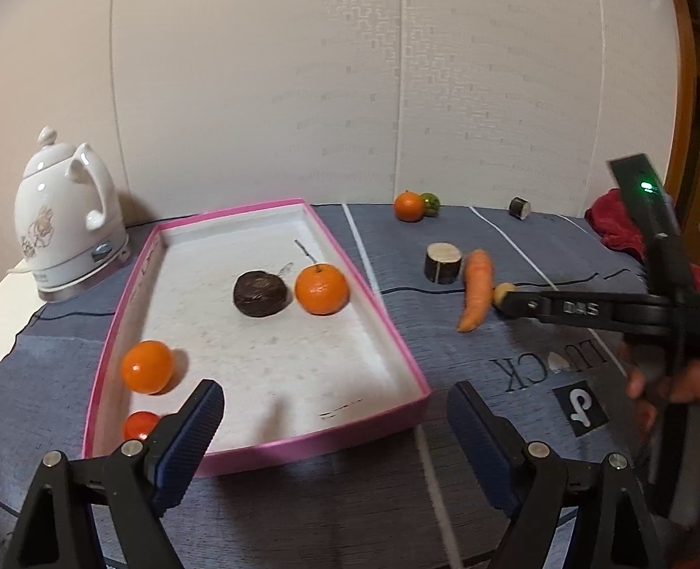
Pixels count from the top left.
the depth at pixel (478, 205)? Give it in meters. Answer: Depth: 0.455 m.
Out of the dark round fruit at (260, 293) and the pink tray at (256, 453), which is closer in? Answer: That would be the pink tray.
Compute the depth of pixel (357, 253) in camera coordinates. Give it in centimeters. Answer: Its depth is about 31.8 cm.
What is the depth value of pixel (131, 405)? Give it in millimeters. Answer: Around 156 mm.
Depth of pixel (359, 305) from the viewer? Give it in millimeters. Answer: 232 mm from the camera.
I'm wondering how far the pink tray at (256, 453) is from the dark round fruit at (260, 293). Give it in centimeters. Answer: Approximately 12.6 cm.
